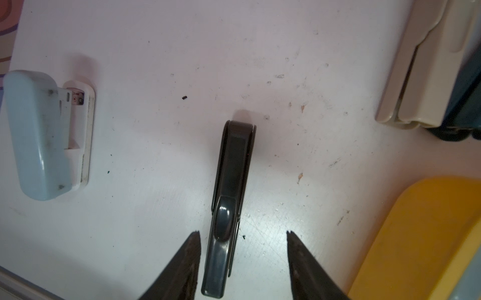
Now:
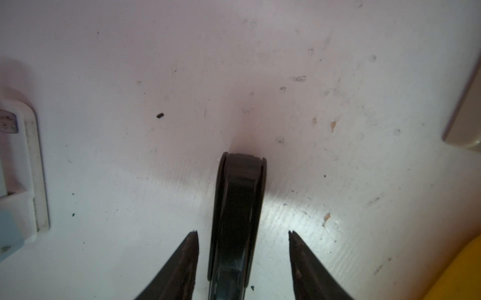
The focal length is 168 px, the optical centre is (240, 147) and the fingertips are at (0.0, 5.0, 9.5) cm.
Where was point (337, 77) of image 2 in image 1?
[304, 76]
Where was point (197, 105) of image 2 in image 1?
[211, 91]
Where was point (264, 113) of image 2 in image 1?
[256, 98]
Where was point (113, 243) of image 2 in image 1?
[136, 196]
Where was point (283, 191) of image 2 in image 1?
[269, 155]
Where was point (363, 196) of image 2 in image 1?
[326, 160]
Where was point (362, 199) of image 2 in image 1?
[325, 162]
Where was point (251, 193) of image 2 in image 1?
[244, 143]
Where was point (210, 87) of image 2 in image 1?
[220, 80]
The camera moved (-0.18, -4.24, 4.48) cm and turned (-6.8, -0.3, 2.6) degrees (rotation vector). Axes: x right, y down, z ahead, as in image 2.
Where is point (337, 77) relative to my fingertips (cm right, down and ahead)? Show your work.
Same point in image 1: (304, 76)
Lens distortion: small
With the camera's turn undone = (304, 76) rotated by (6.8, 0.3, -2.6) degrees = (305, 48)
Disparity in x = 305 − 337 = -32 px
Pixels from centre = 305 − 240 = 65 px
Depth = (focal length × move right − pixels from centre × move ahead) / disparity = (168 × (-0.18) − 65 × 4.48) / (-32) = (-30.24 − 291.2) / (-32) = -321.44 / (-32) = 10.0 cm
Right of the camera ≈ 5.7 cm
Down from the camera ≈ -3.9 cm
From the fingertips = (right, down, depth) − fingertips = (5.7, -3.9, 10.0) − (0.0, 5.0, 9.5) = (5.7, -8.9, 0.5) cm
Between the fingers? no
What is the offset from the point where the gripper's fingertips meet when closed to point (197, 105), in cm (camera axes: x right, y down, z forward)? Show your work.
Same point in image 1: (211, 91)
Lens distortion: small, but non-square pixels can throw off triangulation
Depth ≈ 11.2 cm
Right of the camera ≈ -2.8 cm
Down from the camera ≈ -2.6 cm
From the fingertips = (right, down, depth) − fingertips = (-2.8, -2.6, 11.2) − (0.0, 5.0, 9.5) = (-2.8, -7.6, 1.7) cm
Between the fingers? no
